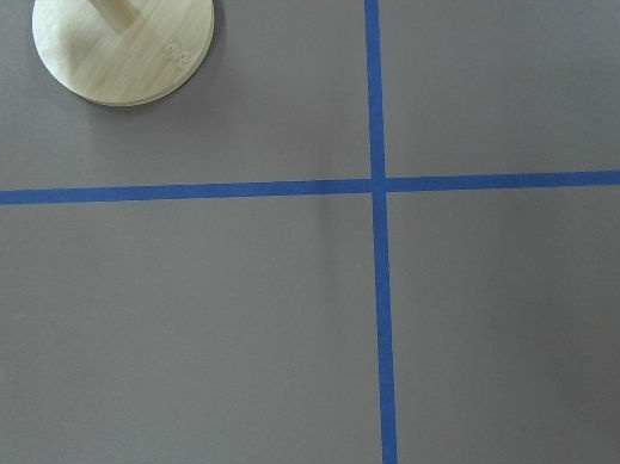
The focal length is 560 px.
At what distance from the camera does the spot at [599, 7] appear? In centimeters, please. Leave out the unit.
39.7
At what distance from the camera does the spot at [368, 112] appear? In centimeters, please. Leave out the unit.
39.6
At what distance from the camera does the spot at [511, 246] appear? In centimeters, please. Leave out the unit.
38.1
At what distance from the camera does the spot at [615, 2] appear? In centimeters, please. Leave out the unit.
39.7
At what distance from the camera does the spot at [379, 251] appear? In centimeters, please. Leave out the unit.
38.5
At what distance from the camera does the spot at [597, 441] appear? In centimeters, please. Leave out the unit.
36.4
